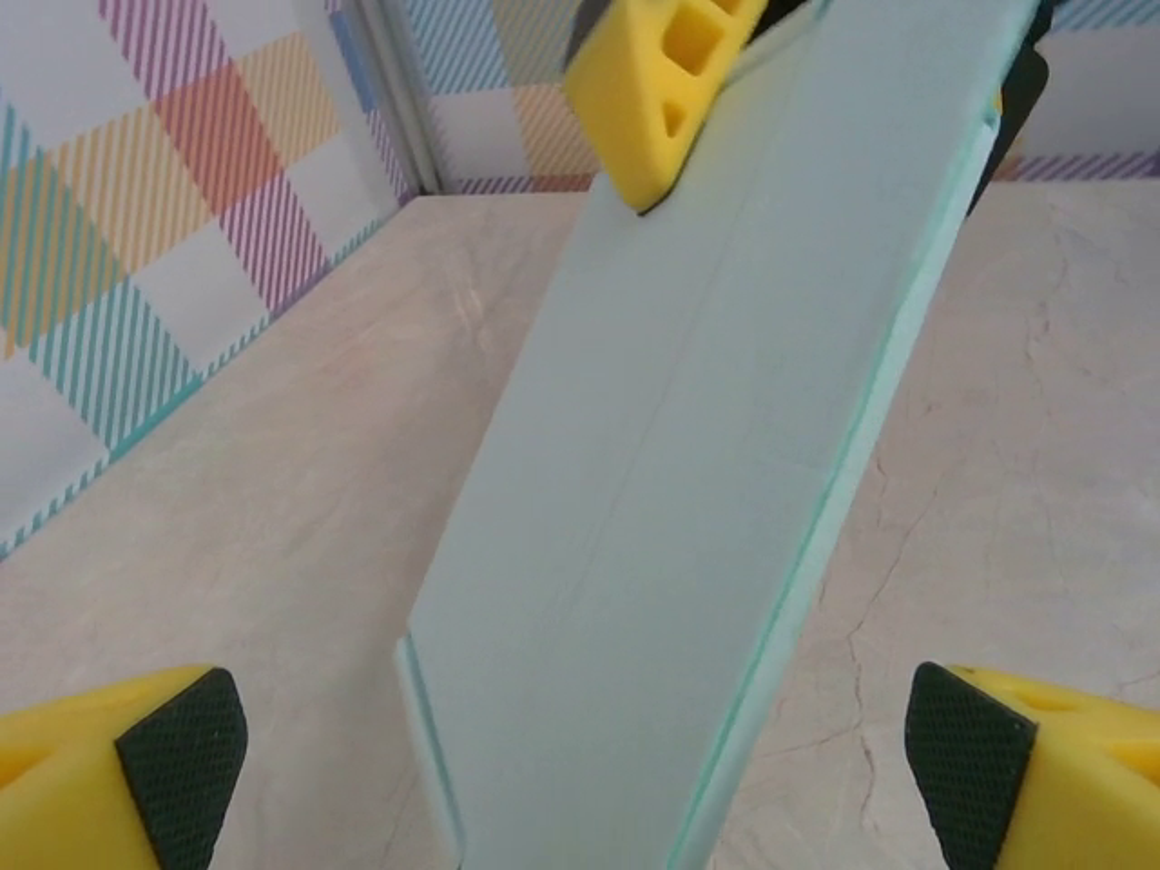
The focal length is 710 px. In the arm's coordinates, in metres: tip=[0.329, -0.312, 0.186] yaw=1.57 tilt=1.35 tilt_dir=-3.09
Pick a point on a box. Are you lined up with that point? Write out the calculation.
Box: at (727, 417)
Where the gripper would land if lowered straight down: (582, 722)
Error right in the image: about 0.026 m
Error up in the image: about 0.027 m
Image right, in the arm's axes = (cos(yaw), sin(yaw)) = (cos(1.57), sin(1.57)) = (0.001, 1.000)
Image up, in the arm's axes = (-sin(yaw), cos(yaw)) = (-1.000, 0.001)
Move = error right * image right + error up * image up = 0.026 * (0.001, 1.000) + 0.027 * (-1.000, 0.001) = (-0.027, 0.026) m
New position = tip + move = (0.329, -0.312) + (-0.027, 0.026) = (0.302, -0.286) m
Length of the move = sqrt((-0.027)^2 + 0.026^2) = 0.037 m
Lined up (within 0.02 m)? 0.037 >= 0.02, so no
